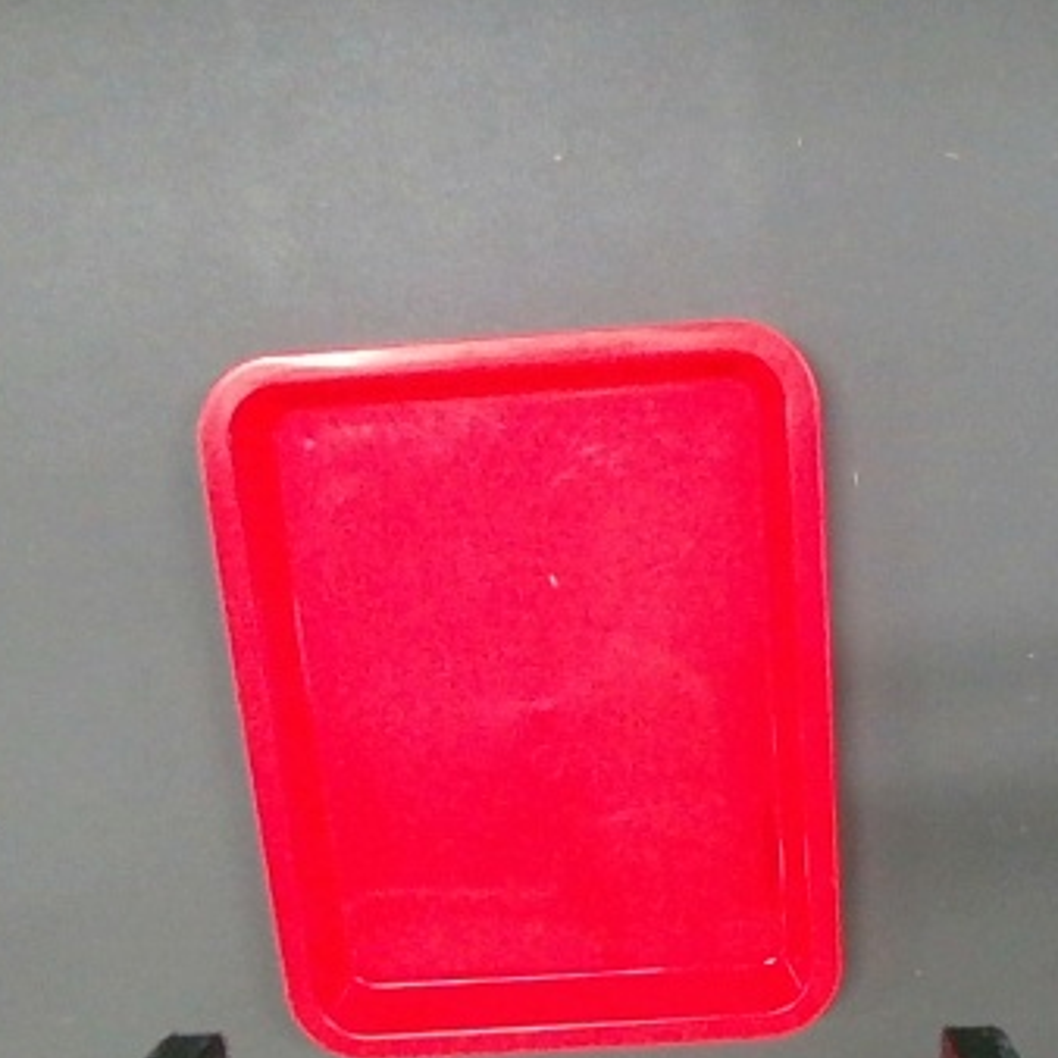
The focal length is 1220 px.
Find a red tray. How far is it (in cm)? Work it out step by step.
Position in the image: (521, 568)
Edge pixels: (503, 343), (555, 1043)
Size in the image = √((555 - 503)² + (1043 - 343)²) = 702 px
Real size ≈ 32.9 cm
Distance from the camera = focal length · real size / size in the image = 1220 · 32.9 / 702 = 57.2 cm
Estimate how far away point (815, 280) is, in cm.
52.4
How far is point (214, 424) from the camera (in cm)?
51.5
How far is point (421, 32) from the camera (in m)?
0.501
